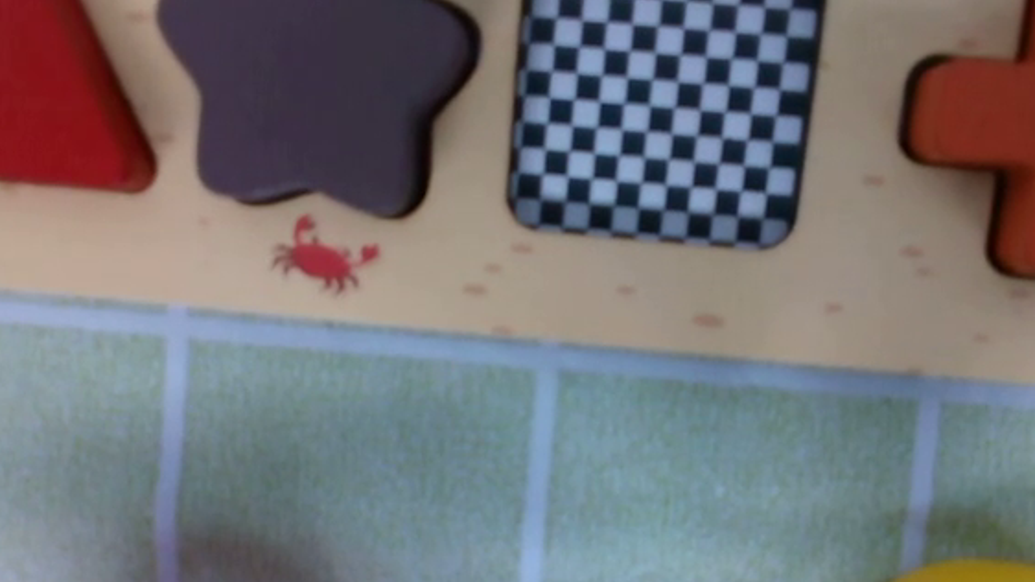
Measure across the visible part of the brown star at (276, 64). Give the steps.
Physical span ≈ 3.4 cm
Edges: (176, 54), (460, 85)
Apparent span = √((460 − 176)² + (85 − 54)²) = 286 px
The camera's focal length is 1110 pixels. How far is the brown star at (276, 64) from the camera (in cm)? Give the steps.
Depth = focal length × physical span / apparent span = 1110 × 3.4 / 286 = 13.2 cm
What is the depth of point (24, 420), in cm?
15.5
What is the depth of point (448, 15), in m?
0.131
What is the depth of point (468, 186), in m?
0.140
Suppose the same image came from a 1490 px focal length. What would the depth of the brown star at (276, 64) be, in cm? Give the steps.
Depth = focal length × physical span / apparent span = 1490 × 3.4 / 286 = 17.7 cm
